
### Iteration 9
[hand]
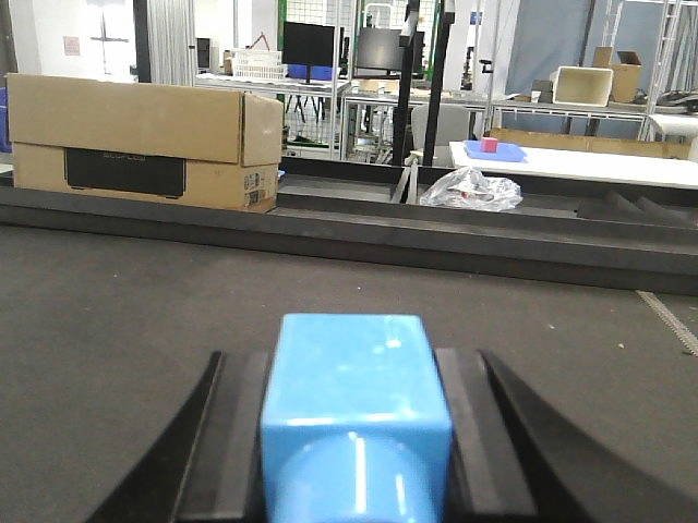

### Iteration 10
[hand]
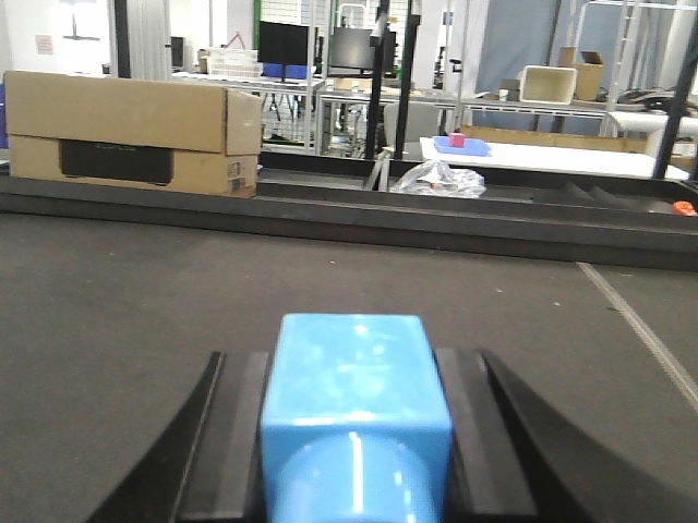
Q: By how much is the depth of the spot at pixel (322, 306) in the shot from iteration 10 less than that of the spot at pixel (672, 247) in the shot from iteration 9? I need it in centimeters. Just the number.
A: 25
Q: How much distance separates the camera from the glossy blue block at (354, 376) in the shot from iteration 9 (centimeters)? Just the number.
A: 9
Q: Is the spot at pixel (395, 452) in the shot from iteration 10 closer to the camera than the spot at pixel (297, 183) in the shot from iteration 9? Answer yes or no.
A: Yes.
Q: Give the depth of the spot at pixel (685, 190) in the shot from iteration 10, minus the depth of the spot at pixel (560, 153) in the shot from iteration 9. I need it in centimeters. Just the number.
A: -55
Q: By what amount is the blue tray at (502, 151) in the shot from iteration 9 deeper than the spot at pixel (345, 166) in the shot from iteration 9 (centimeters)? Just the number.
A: 36
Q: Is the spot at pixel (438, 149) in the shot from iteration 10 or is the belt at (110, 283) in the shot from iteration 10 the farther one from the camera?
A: spot at pixel (438, 149) in the shot from iteration 10
